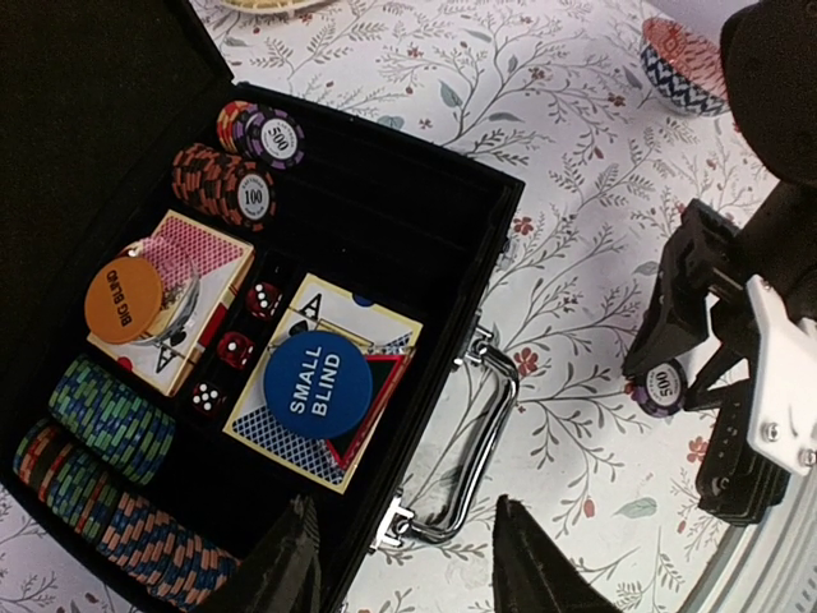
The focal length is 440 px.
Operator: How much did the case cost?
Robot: Can't tell from the photo.
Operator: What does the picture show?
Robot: It shows an open black poker case with chips, cards and dice on a floral cloth, beside a robot gripper holding a chip.
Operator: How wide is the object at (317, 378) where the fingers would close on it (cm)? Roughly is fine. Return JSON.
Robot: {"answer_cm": 5}
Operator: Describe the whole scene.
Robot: An open black case holding poker chips, playing cards, red dice and blind buttons lies on a white cloth with a floral print. To the right, a black and white robot gripper holds a chip marked 500, and a patterned bowl sits near the top right. More black gripper fingers show at the bottom edge.
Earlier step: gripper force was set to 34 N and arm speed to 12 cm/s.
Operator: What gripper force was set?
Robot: 34 N
